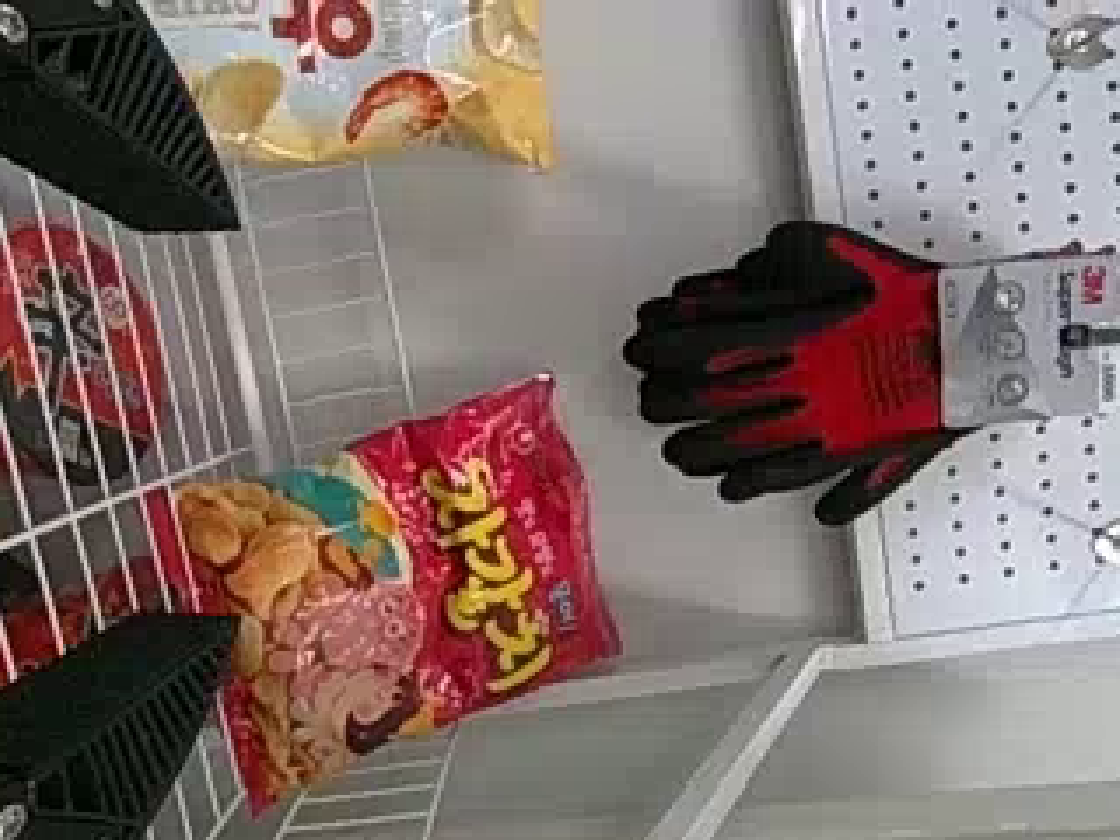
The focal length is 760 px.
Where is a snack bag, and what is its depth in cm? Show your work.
Pixel: (397, 558)
Edges: (356, 445), (443, 726)
Size in the image = √((443 - 356)² + (726 - 445)²) = 294 px
Real size ≈ 15.4 cm
Distance = focal length · real size / size in the image = 760 · 15.4 / 294 = 39.8 cm
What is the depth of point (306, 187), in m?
0.446
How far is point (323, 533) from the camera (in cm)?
37.8
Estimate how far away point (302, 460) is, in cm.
47.2
